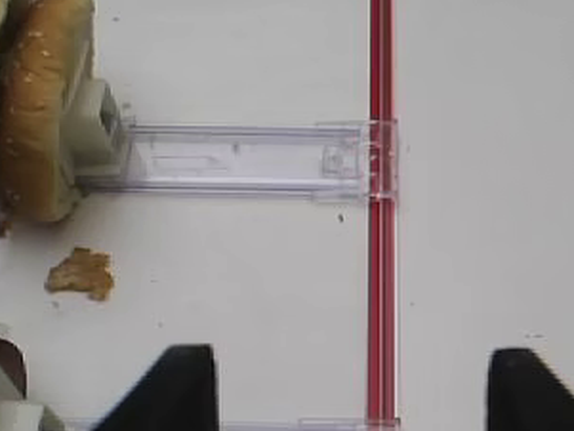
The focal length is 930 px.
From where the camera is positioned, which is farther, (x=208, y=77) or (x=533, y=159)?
(x=208, y=77)

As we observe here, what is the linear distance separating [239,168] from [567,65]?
0.524ft

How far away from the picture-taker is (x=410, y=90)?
1.371 ft

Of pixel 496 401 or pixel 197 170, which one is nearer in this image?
pixel 496 401

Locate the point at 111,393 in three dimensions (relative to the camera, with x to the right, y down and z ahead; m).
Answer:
(-0.064, 0.065, 0.351)

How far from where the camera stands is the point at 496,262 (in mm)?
371

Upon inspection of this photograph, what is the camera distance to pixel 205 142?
40.9cm

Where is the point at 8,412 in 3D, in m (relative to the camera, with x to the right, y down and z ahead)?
(-0.085, 0.061, 0.300)

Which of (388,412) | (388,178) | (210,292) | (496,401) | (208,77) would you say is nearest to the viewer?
(496,401)

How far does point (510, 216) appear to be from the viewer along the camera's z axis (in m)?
0.382

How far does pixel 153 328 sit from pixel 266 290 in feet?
0.148

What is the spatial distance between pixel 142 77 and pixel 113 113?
49 millimetres

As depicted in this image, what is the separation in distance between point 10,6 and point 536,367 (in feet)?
0.936

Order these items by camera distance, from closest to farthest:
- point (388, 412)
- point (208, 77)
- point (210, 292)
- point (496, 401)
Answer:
point (496, 401), point (388, 412), point (210, 292), point (208, 77)

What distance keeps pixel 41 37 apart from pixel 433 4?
0.642 ft

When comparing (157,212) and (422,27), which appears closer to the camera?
(157,212)

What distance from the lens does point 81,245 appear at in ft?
1.262

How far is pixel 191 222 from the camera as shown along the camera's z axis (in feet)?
1.273

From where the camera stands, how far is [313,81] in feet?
1.390

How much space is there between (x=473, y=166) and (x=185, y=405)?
0.310 m

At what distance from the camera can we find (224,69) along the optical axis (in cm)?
42.9

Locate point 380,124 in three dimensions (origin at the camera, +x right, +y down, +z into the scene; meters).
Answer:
(0.041, -0.040, 0.409)

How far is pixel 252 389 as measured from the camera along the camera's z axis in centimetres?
34.9
